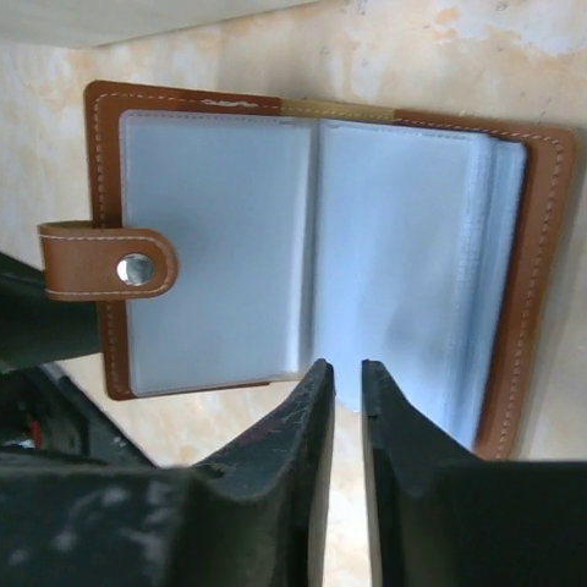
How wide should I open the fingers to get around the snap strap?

0.8 in, roughly.

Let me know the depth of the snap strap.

Approximately 6.0 in.

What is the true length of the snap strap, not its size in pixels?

1.4 in or so.

